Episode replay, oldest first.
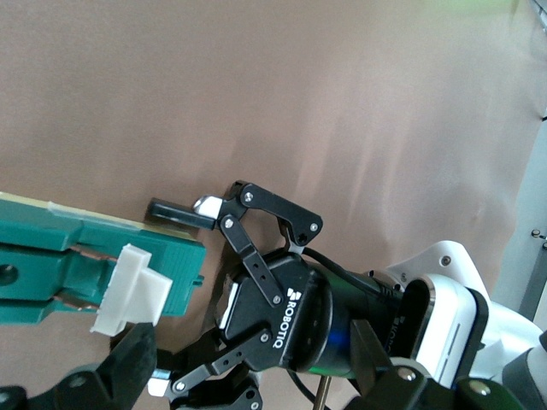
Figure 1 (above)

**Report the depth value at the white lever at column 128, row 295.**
14.3 cm

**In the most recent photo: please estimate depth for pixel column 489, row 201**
48.3 cm

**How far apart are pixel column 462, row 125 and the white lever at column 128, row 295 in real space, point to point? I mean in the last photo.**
40.4 cm

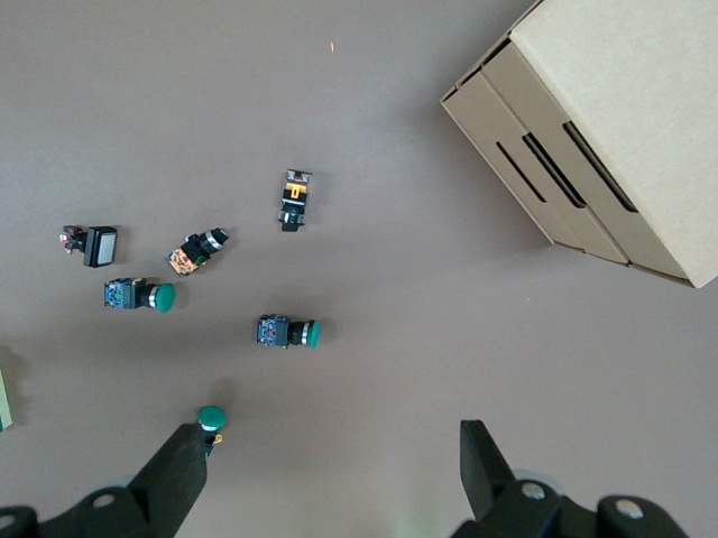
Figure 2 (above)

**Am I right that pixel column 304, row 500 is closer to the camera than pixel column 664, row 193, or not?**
no

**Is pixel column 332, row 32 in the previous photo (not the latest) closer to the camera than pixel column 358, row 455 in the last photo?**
yes

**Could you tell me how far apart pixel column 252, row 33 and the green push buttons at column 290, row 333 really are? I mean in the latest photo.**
37.5 cm

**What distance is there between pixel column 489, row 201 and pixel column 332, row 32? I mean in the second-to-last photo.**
38.1 cm

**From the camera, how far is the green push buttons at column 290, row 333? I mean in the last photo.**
57.2 cm

